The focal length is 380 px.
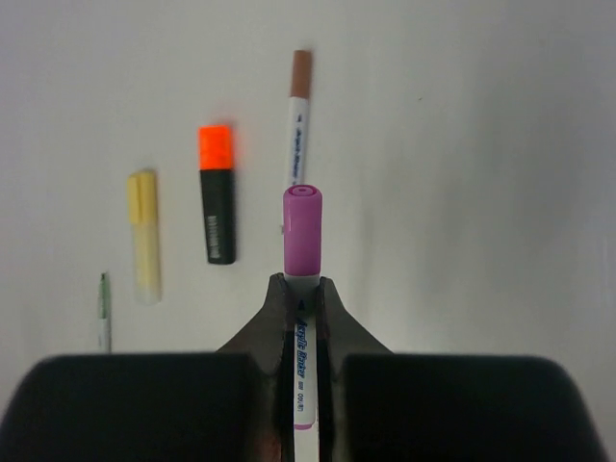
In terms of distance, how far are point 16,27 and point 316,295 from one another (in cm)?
48.4

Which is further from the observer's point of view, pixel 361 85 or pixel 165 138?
pixel 165 138

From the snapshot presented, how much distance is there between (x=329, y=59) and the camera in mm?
242

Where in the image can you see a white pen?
(302,375)

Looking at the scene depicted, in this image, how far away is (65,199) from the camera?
388mm

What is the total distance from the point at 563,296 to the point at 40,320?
1.682ft

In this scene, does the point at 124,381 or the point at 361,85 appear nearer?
the point at 124,381

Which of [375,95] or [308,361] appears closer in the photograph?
[308,361]

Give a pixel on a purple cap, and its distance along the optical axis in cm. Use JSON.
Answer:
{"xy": [302, 231], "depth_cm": 11.7}

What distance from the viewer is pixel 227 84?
11.06 inches

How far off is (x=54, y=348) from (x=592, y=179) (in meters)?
0.52

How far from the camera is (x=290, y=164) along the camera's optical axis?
0.842 ft

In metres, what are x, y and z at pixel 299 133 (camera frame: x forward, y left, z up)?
(0.253, 0.008, 0.068)

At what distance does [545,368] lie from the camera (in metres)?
0.03

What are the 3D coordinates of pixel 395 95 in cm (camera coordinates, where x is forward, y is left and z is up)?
(22.6, -5.0, 8.4)

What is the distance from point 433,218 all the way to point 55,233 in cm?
39.4

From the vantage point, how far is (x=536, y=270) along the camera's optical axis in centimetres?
20.1

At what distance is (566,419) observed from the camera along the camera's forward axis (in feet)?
0.10

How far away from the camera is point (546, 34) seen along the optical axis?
18.9cm
